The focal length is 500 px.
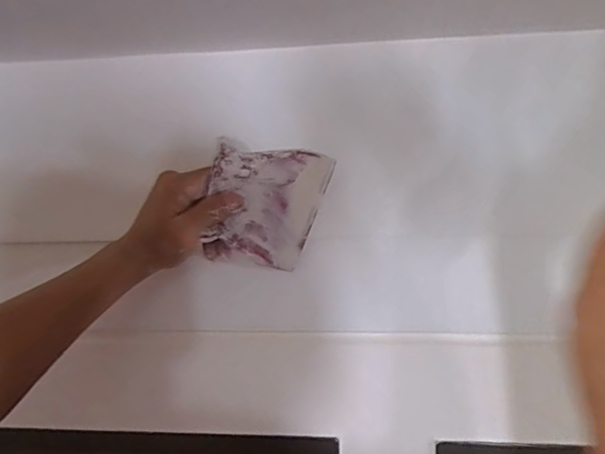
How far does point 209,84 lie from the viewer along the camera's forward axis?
0.55 m

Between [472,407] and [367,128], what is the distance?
11.76 inches

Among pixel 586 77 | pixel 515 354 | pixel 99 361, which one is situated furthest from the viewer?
pixel 99 361

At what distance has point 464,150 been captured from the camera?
47.6cm

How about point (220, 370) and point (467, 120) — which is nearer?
point (467, 120)

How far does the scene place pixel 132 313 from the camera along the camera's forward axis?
53.4cm

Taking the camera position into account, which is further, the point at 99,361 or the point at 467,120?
the point at 99,361

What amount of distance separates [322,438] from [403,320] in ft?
0.49

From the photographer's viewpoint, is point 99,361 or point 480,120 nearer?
point 480,120

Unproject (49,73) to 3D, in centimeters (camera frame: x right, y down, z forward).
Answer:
(-26.1, -15.8, 51.9)

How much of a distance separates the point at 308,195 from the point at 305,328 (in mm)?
145

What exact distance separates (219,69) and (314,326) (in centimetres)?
28.9

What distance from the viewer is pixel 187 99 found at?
1.869 ft

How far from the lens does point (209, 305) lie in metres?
0.52

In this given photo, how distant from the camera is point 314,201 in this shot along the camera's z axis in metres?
0.47

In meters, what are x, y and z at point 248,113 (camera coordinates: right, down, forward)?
(-0.065, -0.135, 0.600)

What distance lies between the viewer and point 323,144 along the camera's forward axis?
47.4 centimetres

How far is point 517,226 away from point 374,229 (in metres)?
0.14

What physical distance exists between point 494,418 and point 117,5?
503 mm

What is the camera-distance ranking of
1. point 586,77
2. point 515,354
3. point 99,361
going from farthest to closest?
point 99,361, point 515,354, point 586,77

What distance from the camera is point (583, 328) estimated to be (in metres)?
0.23

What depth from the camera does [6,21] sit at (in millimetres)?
390

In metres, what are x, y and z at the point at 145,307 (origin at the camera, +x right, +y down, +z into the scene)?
(-0.166, 0.085, 0.530)
